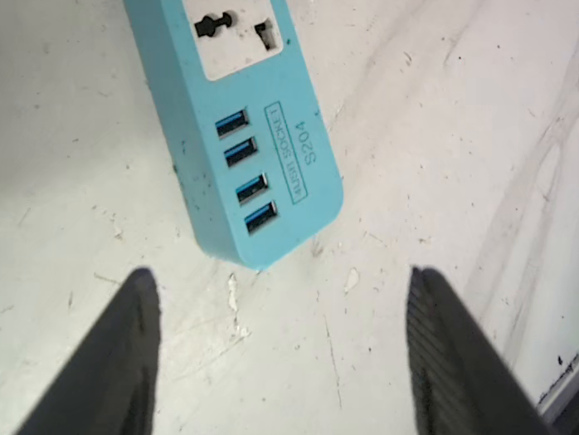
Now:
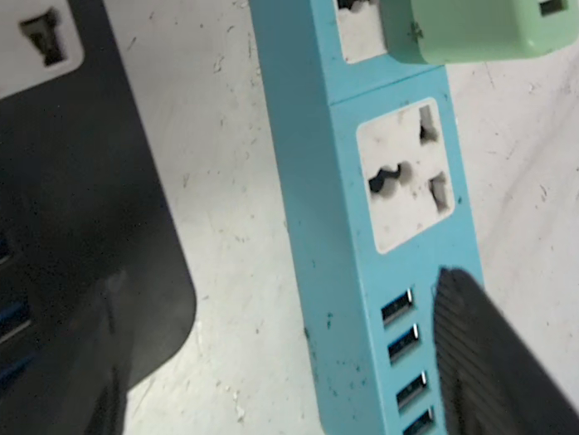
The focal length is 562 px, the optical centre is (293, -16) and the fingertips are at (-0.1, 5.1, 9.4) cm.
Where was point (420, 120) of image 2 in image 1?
out of view
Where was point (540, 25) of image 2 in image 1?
out of view
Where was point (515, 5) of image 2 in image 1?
out of view
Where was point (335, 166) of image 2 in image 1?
[161, 14]
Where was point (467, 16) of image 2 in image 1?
out of view
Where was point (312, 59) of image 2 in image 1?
out of view
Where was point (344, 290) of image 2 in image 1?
[185, 114]
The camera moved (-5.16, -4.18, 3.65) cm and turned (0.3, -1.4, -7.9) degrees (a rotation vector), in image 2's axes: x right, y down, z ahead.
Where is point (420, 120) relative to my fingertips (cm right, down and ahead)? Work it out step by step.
Match in image 1: out of view, so can't triangulate
Estimated depth: about 17.6 cm
Right of the camera: about 4.0 cm
Down from the camera: about 4.0 cm
Offset = (right, down, depth) - fingertips = (4.0, 4.0, 17.6) - (-0.1, 5.1, 9.4) = (4.1, -1.1, 8.2) cm
Between the fingers? no
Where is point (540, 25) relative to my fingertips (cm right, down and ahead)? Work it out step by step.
Match in image 1: out of view, so can't triangulate
Estimated depth: about 13.0 cm
Right of the camera = (x - centre x) * depth / focal length = (540 - 293) * 13.0 / 562 = 5.7 cm
Down from the camera = (y - centre y) * depth / focal length = (25 - (-16)) * 13.0 / 562 = 0.9 cm
Offset = (right, down, depth) - fingertips = (5.7, 0.9, 13.0) - (-0.1, 5.1, 9.4) = (5.8, -4.2, 3.6) cm
Between the fingers? no
